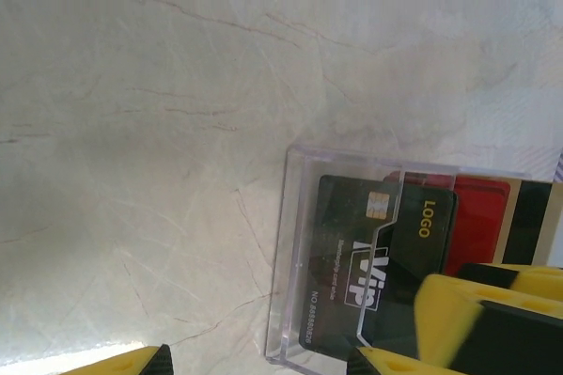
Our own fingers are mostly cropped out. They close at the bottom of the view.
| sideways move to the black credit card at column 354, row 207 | 4.3 centimetres to the right. |
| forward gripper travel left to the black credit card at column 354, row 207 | 8.3 centimetres. |
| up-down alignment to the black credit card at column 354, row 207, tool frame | 0.8 centimetres up. |
